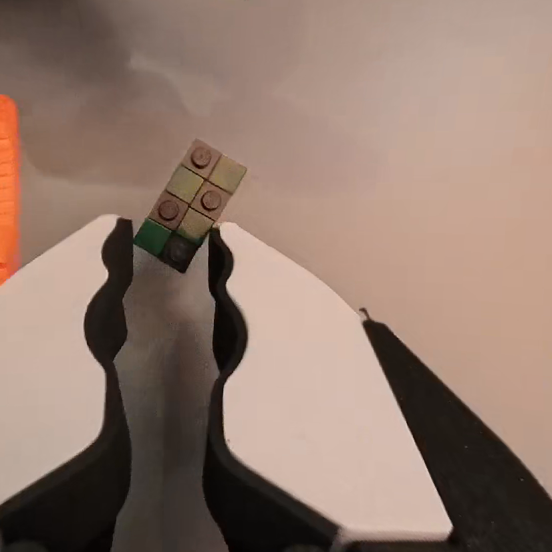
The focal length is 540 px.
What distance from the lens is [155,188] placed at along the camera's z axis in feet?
0.59

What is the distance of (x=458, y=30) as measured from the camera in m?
0.20

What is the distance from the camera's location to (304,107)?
0.19 m

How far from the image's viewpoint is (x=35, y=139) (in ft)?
0.58

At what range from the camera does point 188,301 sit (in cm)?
17.5

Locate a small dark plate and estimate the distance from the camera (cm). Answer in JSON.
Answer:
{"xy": [190, 212], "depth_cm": 13.7}

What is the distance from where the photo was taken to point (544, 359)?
183 millimetres

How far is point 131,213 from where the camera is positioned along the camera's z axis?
0.583 ft
